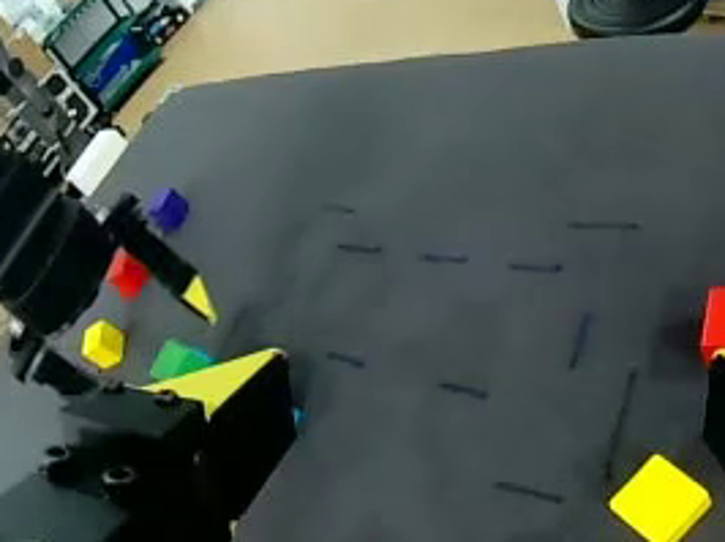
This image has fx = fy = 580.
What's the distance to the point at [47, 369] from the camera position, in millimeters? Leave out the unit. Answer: 311
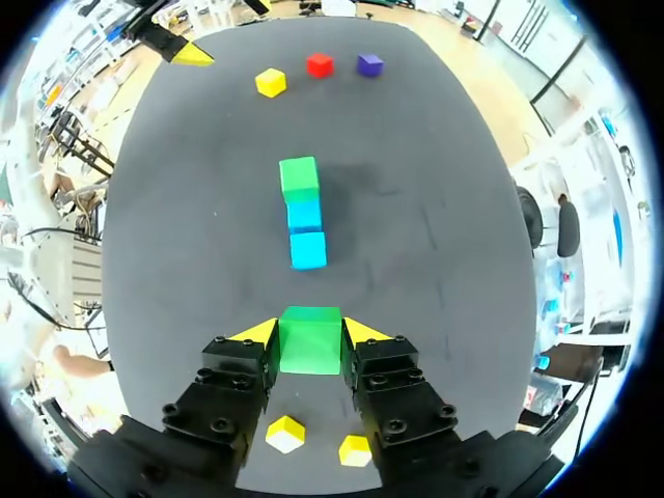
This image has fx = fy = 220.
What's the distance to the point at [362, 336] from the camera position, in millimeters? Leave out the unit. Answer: 80
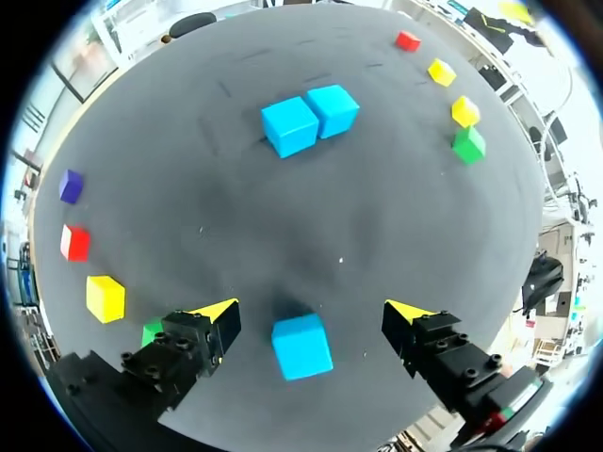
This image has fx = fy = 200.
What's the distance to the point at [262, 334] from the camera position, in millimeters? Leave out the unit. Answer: 121
